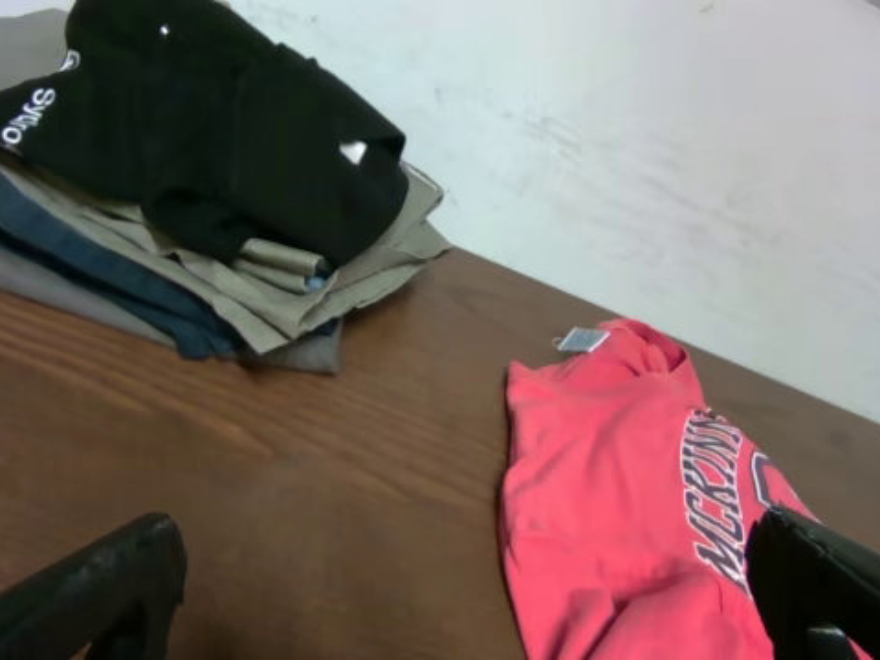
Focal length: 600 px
Panning which way, right or left, would bring the black garment seen at 189,120 through the centre of the view before it exits? left
If I flick the black garment seen at 189,120 sideways toward whichever left-or-right border of the image is farthest, does it go right or left? right
Facing the same way as the lens, would the fabric seen at 640,486 be off to your left or right? right
Suppose the fabric seen at 640,486 gets nudged to the right in the picture; would it end up more centred? no
